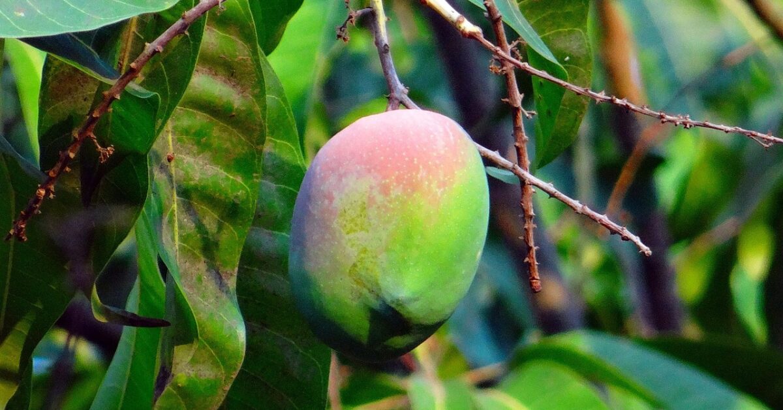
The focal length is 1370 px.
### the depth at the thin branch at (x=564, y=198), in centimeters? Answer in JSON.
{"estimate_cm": 59.1}

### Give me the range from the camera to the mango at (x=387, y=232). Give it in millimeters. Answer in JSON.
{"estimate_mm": 560}

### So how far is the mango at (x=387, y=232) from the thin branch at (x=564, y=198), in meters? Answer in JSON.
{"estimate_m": 0.083}

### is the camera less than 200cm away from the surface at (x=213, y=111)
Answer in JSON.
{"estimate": true}

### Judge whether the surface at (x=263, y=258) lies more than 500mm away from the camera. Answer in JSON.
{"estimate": true}

